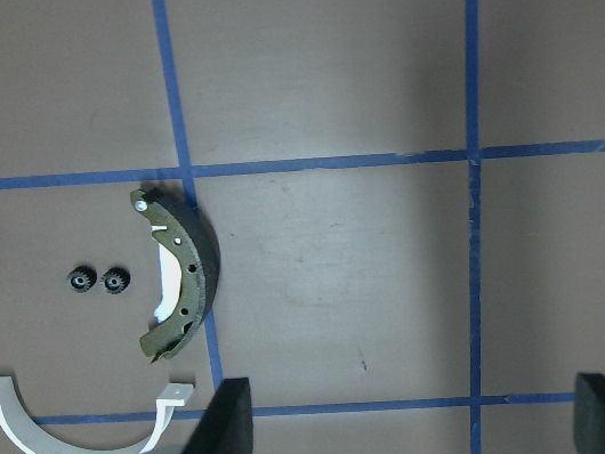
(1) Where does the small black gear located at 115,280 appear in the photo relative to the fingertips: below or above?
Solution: Above.
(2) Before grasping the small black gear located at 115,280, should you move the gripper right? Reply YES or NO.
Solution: NO.
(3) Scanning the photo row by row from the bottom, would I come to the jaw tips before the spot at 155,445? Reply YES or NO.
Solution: NO.
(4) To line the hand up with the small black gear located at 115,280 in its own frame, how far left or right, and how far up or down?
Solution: Left 23.6 cm, down 4.9 cm.
